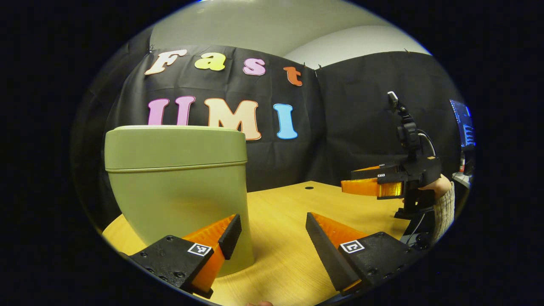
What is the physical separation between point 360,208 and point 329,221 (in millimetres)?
442

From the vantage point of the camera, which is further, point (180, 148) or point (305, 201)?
point (305, 201)

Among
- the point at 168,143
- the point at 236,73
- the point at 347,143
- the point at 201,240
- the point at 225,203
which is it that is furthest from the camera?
the point at 347,143

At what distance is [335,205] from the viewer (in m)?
0.475

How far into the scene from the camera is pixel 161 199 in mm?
105

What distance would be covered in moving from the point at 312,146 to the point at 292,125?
9.29 inches

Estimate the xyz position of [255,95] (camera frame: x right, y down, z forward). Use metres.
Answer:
(-0.108, -0.439, 0.793)

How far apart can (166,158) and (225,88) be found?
0.777 meters

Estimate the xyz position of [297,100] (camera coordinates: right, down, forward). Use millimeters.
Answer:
(198, -468, 939)

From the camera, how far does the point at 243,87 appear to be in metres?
0.756

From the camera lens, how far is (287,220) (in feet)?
1.312

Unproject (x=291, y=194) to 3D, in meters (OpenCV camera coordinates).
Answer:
(0.106, 0.236, 0.679)

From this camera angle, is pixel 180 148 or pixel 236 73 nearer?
pixel 180 148

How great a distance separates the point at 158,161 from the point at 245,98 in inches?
30.39

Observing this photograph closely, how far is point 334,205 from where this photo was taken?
18.57 inches

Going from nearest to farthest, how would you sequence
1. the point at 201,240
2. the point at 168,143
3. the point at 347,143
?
1. the point at 201,240
2. the point at 168,143
3. the point at 347,143

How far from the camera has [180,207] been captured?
119 millimetres

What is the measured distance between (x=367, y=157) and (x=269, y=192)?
0.710 m

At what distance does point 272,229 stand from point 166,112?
2.612ft

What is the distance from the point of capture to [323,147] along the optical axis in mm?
999

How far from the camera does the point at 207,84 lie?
639mm

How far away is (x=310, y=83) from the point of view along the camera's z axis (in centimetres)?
101.8

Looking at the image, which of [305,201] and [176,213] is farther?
[305,201]
